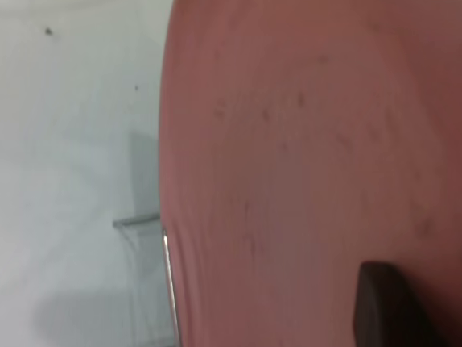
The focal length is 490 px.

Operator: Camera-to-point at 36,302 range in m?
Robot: about 0.295 metres
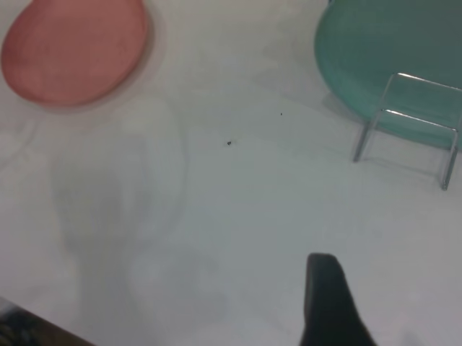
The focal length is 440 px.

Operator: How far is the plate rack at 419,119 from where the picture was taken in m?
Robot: about 0.431 metres
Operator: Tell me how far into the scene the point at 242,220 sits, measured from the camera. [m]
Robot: about 0.447 metres
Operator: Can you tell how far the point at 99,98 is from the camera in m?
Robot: about 0.549 metres
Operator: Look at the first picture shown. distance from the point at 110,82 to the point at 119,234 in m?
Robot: about 0.107 metres
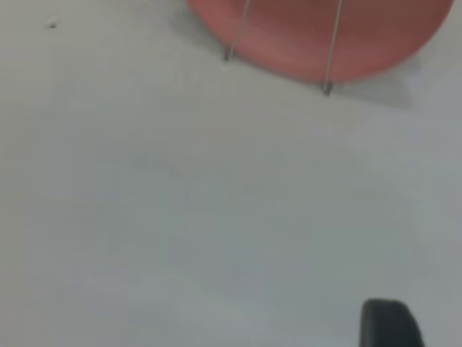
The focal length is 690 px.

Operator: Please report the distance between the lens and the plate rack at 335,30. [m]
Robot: about 0.540 metres
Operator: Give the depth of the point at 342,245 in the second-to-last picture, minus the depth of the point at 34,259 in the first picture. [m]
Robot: 0.117 metres
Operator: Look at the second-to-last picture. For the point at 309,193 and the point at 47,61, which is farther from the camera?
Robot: the point at 47,61
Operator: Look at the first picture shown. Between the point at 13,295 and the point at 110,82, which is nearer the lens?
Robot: the point at 13,295
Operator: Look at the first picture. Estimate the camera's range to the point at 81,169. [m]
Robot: about 0.323 metres
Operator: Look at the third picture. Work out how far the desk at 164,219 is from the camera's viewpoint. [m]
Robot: about 0.467 metres
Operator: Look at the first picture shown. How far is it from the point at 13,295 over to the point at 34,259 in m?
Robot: about 0.024 metres
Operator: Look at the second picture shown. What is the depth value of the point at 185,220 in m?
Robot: about 0.461 metres
